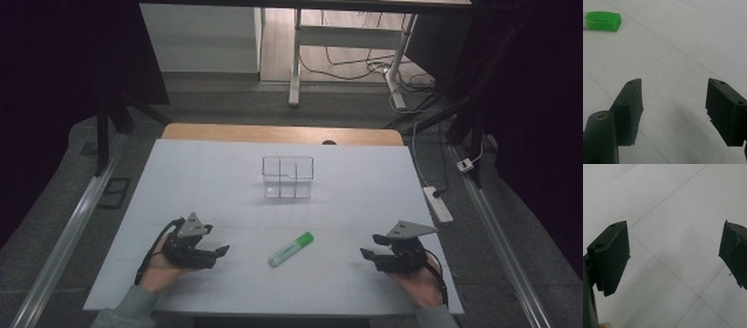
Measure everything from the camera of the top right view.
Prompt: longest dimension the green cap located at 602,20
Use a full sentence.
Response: Lengthwise, the green cap located at 602,20 comes in at around 4.3 cm.

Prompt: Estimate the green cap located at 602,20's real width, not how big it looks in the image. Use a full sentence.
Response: The true width of the green cap located at 602,20 is 2.4 cm.

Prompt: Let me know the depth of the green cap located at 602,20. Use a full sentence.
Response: From the viewpoint of this photo, the green cap located at 602,20 is 18.6 cm away.

